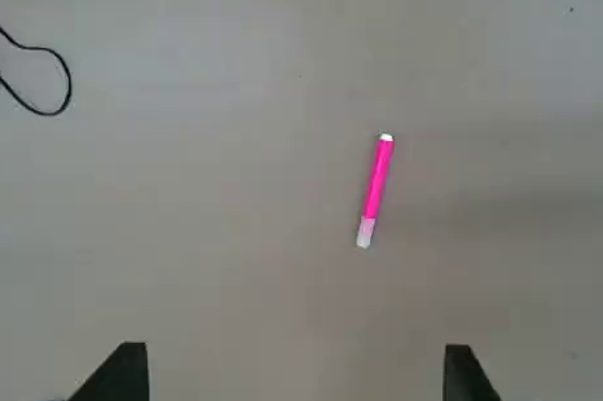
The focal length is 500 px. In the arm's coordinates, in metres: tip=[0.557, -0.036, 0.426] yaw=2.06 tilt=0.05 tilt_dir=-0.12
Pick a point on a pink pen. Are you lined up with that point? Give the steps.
Pink pen: pixel (384, 140)
Going straight down, the gripper lands at: (334, 173)
Error right in the picture ≈ 0.056 m
Error up in the picture ≈ 0.038 m
Picture right, in the arm's axes = (cos(yaw), sin(yaw)) = (cos(2.06), sin(2.06)) = (-0.470, 0.883)
Picture up, in the arm's axes = (-sin(yaw), cos(yaw)) = (-0.883, -0.470)
Move = error right · picture right + error up · picture up = 0.056 · (-0.470, 0.883) + 0.038 · (-0.883, -0.470) = (-0.060, 0.032) m
New position = tip + move = (0.557, -0.036) + (-0.060, 0.032) = (0.497, -0.004) m
Length of the move = √((-0.060)² + 0.032²) = 0.068 m
Lined up (within 0.02 m)? 0.068 ≥ 0.02, so no
